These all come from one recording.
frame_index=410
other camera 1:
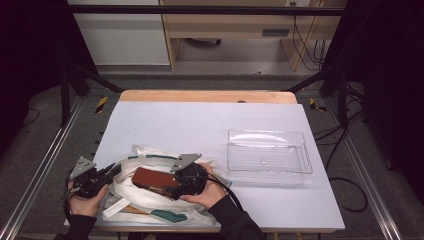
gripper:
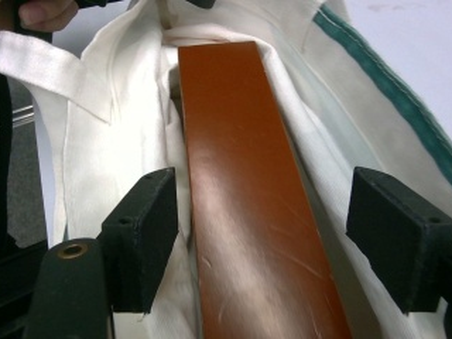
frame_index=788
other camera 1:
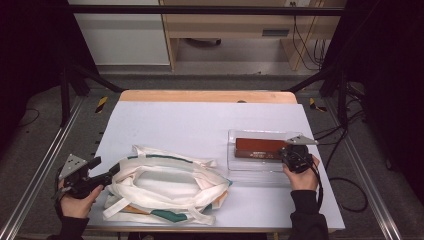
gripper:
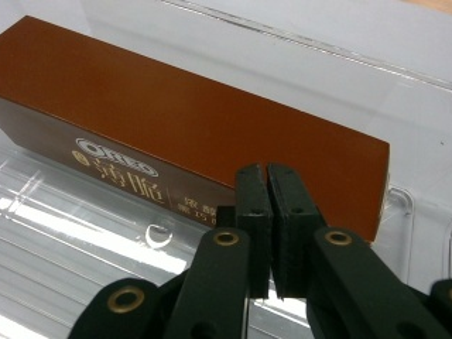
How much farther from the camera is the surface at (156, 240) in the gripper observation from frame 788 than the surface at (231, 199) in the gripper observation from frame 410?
0.028 metres

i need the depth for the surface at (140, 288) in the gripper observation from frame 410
0.072 metres

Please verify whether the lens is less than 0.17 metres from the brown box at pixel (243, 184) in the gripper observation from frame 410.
yes

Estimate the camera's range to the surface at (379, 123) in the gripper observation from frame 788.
0.206 metres

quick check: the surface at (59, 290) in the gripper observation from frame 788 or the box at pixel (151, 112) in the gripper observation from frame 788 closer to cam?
the box at pixel (151, 112) in the gripper observation from frame 788

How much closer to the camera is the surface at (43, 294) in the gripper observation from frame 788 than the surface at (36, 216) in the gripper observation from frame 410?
0.765 metres

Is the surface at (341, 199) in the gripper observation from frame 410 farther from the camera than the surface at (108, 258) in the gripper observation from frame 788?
no

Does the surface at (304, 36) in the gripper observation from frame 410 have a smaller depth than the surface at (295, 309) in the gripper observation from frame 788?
no

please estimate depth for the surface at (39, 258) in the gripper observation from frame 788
0.153 metres

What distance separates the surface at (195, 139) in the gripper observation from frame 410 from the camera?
0.151 metres

